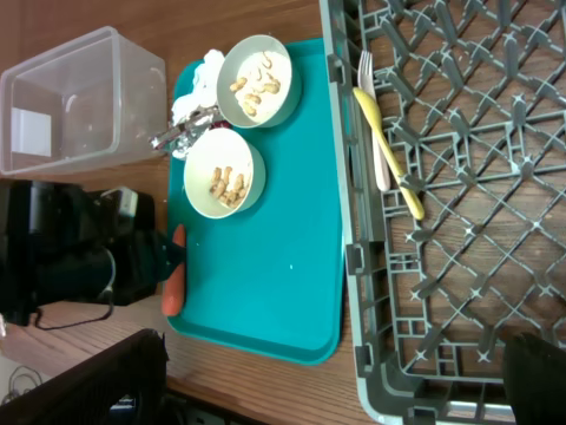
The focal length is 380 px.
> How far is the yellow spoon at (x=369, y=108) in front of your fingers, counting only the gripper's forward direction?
approx. 34cm
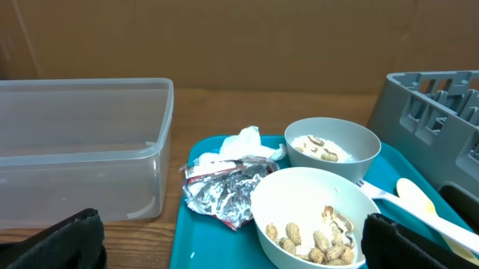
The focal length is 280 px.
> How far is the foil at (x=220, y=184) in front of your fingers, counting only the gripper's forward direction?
approx. 18cm
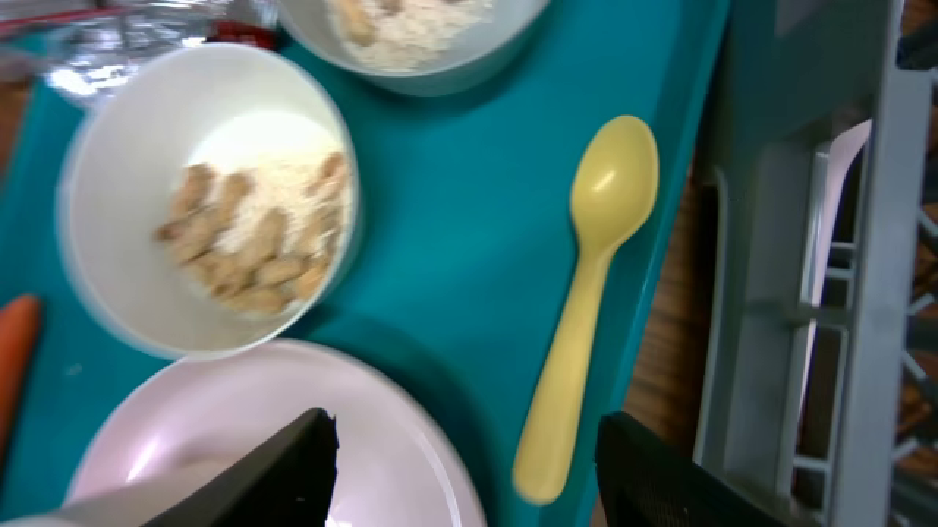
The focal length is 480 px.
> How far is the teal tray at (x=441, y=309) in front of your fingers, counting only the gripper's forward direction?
approx. 11cm
